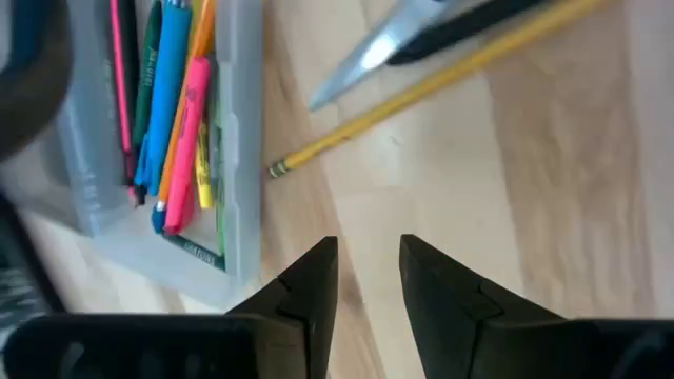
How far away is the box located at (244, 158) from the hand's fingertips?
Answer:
Straight-line range from the fingertips to the box located at (244, 158): 3.7 in.
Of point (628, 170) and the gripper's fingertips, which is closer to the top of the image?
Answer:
Point (628, 170) is closer to the top edge than the gripper's fingertips.
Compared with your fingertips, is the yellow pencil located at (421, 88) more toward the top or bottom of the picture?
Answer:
The yellow pencil located at (421, 88) is closer to the top edge than the fingertips.
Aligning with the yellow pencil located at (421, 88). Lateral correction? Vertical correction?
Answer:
For a straight-on approach to the yellow pencil located at (421, 88), shift the end effector 1.0 in right and 1.9 in up.
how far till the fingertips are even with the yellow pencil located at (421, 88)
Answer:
The fingertips would come level with the yellow pencil located at (421, 88) after a forward move of 2.4 in.
